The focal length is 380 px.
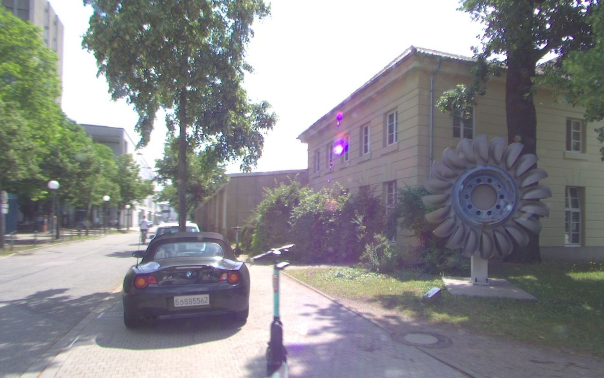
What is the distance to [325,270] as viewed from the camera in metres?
11.5

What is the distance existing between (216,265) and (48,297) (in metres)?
4.85

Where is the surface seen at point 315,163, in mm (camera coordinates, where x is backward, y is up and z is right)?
(-28099, 1742, 1013)

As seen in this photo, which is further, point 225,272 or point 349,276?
point 349,276

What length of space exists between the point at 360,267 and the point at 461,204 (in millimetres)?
4776

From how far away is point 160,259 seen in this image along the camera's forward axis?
562 cm

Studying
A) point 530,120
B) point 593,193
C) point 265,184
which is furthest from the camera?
point 265,184

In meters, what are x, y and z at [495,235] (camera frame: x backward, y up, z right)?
(-7.66, -0.92, 3.98)

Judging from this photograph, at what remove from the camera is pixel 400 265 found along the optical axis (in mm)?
11521

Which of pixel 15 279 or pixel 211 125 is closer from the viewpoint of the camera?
pixel 211 125

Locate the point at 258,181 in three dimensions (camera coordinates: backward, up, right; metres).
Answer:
(-28.06, 0.47, -3.12)

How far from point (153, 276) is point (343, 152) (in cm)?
1888

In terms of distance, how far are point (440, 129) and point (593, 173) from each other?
8.99 metres

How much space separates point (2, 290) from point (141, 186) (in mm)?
48935

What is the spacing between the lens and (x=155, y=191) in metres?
57.7

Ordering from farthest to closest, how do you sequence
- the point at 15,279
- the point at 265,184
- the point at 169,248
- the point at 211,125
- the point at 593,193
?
1. the point at 265,184
2. the point at 593,193
3. the point at 15,279
4. the point at 211,125
5. the point at 169,248

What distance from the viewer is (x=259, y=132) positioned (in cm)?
1067

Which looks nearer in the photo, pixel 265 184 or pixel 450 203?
pixel 450 203

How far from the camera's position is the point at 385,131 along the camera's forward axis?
18217 millimetres

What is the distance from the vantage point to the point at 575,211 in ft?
58.8

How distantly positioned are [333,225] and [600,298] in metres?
9.25

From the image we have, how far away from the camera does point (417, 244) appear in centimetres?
1498

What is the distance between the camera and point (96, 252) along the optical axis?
20.2m
